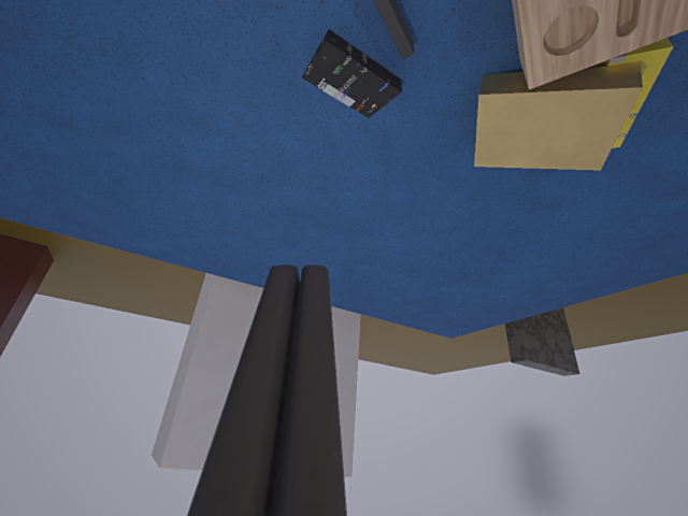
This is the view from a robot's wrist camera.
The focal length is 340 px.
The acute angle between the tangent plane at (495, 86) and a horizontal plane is 90 degrees.
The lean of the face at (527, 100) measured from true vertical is 77 degrees.
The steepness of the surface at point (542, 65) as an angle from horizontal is 0 degrees.
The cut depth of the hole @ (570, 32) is 1.0 cm.
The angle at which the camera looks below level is 29 degrees.
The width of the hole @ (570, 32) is 3.8 cm.
